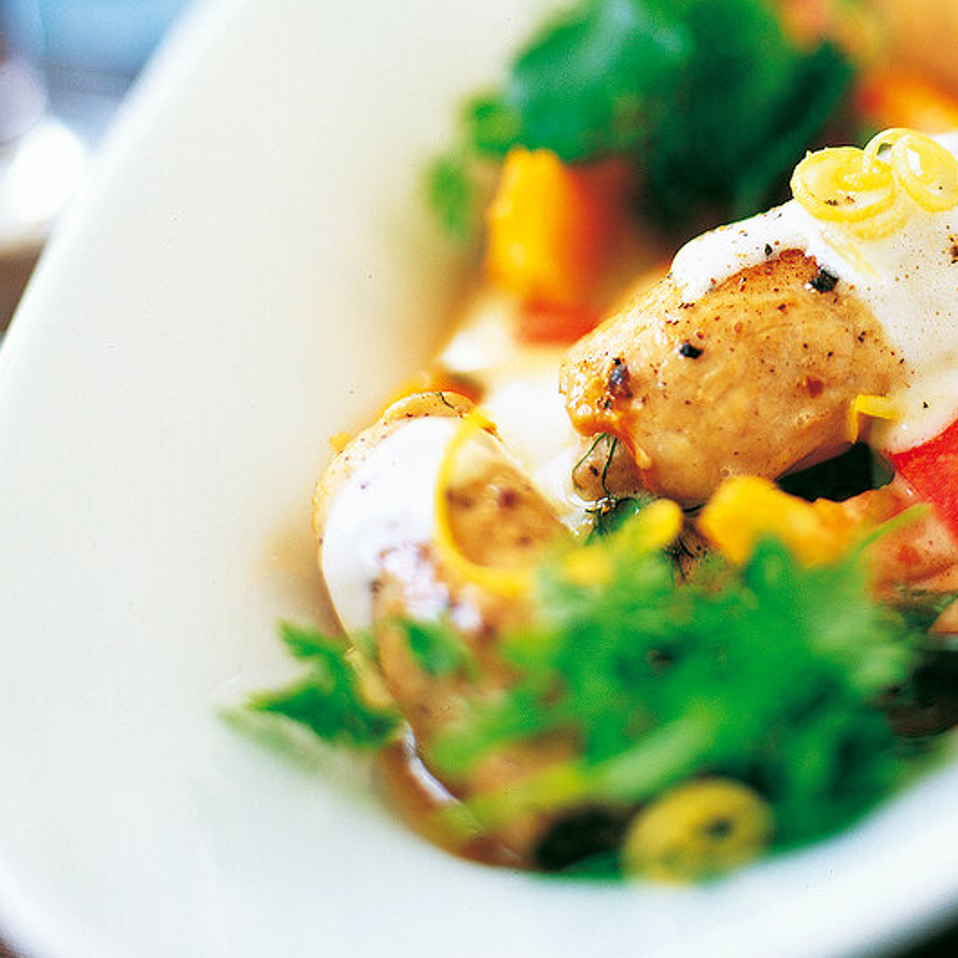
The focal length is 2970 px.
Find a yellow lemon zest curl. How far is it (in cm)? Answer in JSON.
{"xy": [446, 524], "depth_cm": 33.6}
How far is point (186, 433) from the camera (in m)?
0.363
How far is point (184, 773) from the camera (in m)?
0.325
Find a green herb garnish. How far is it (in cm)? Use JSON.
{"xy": [699, 686], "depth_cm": 32.2}
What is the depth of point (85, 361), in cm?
35.8
